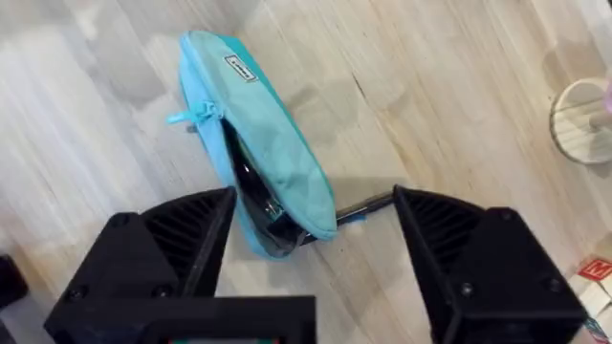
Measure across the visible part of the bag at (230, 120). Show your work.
True size ≈ 21.3 cm
Opposite edges: (180, 43), (306, 235)
Size in the image = √((306 − 180)² + (235 − 43)²) = 230 px
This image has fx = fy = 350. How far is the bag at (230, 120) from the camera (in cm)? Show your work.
Distance from the camera = focal length × true size / size in the image = 350 × 21.3 / 230 = 32.4 cm
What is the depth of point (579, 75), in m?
0.414
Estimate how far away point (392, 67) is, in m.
0.394
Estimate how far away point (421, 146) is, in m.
0.398
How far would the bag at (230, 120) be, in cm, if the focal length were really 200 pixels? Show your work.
Distance from the camera = focal length × true size / size in the image = 200 × 21.3 / 230 = 18.5 cm
